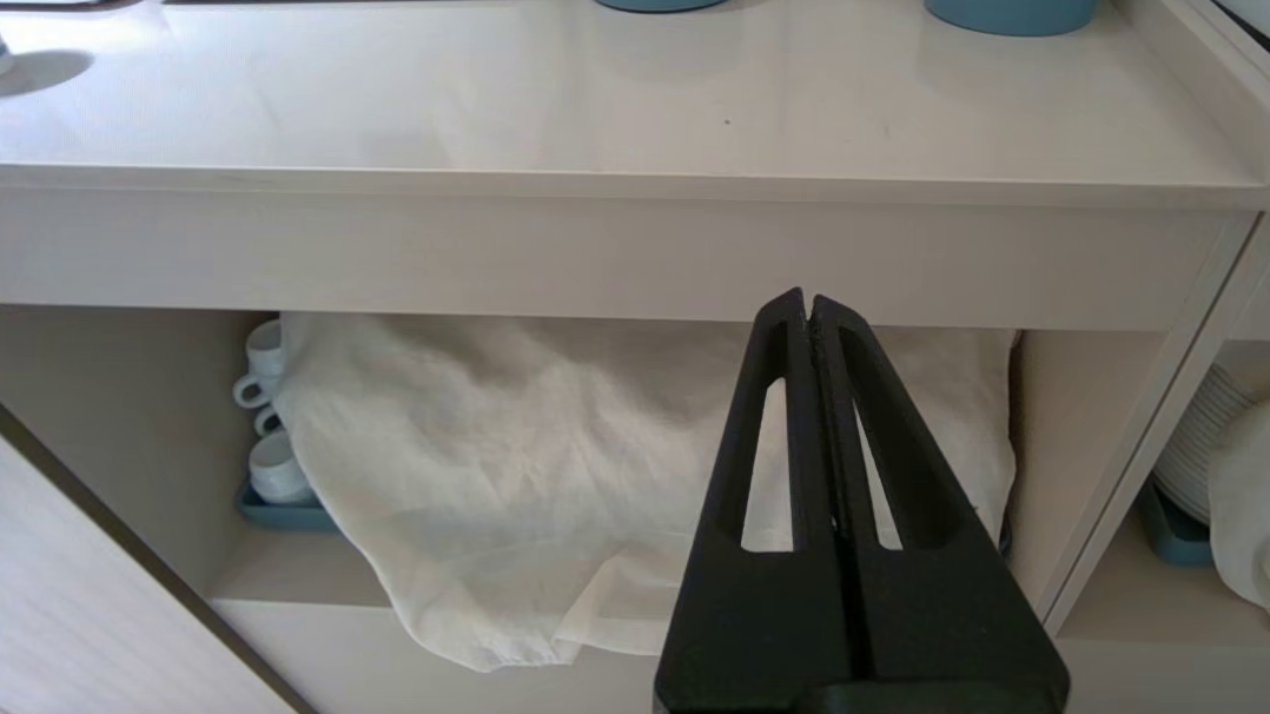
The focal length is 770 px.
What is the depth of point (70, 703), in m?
0.942
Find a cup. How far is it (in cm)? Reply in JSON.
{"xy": [277, 476], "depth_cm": 77.9}
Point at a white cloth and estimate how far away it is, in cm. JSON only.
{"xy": [508, 438], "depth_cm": 71.0}
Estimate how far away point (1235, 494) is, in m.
0.679
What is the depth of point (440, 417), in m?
0.720
